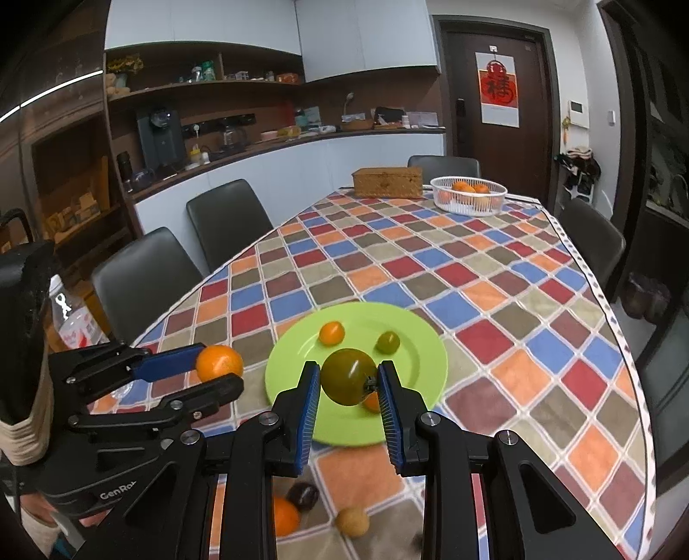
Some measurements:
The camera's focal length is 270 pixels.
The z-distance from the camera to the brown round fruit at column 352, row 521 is 15.7 cm.
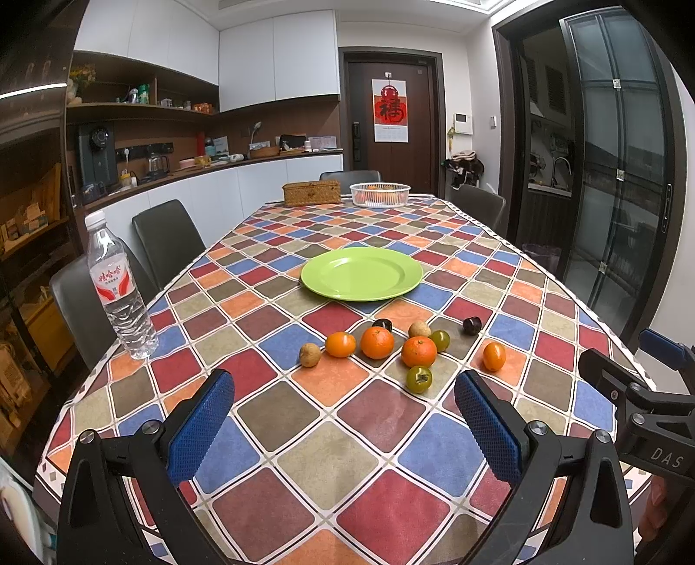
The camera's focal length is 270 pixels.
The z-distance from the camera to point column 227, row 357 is 31.9 cm.
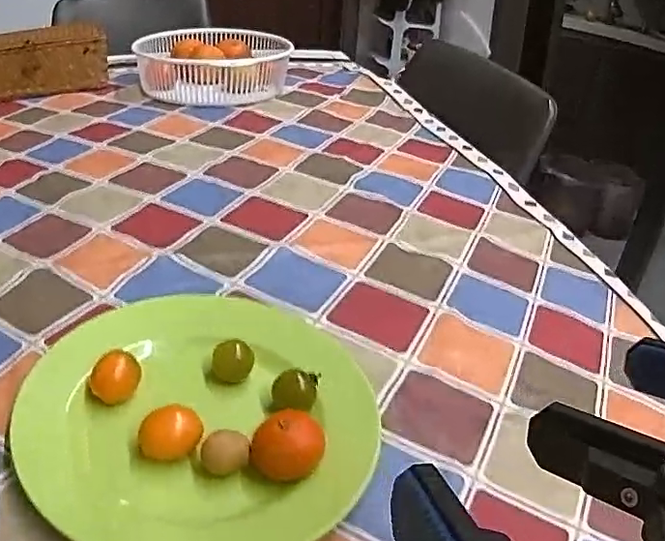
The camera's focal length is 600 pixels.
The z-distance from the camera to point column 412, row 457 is 34.9 cm.
